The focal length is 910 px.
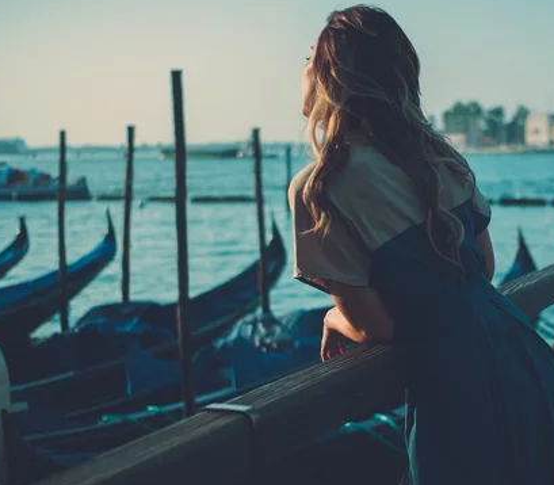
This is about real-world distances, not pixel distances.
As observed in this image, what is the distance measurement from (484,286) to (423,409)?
20 cm

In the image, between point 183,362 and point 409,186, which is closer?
point 409,186

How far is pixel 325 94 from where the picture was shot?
51.0 inches

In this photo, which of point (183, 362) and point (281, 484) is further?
point (183, 362)

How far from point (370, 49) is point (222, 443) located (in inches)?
23.3

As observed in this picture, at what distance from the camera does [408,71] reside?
1.32 meters

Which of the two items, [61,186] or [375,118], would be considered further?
[61,186]

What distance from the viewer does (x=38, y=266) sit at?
72.4ft

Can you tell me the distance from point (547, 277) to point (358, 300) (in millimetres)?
832

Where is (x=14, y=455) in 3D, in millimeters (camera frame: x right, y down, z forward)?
(-623, 505, 2171)

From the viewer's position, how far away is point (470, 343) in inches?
50.6

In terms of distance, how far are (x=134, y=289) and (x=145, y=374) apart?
1275 centimetres

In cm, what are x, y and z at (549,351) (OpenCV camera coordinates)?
(41, 16, 139)

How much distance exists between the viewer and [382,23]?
4.24ft

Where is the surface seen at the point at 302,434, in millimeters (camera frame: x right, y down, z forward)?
(33, 245, 1179)

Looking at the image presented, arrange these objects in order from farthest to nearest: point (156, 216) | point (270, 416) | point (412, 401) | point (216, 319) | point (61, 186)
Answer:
point (156, 216) → point (61, 186) → point (216, 319) → point (412, 401) → point (270, 416)

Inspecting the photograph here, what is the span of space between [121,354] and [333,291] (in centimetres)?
584

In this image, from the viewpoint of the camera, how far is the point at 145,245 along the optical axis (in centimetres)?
2737

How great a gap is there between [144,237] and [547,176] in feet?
139

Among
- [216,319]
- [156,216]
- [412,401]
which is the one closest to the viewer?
[412,401]

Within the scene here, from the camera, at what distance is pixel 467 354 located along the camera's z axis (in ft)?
4.20

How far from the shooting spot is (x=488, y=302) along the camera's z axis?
52.8 inches

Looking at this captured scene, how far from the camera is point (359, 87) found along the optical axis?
129 centimetres
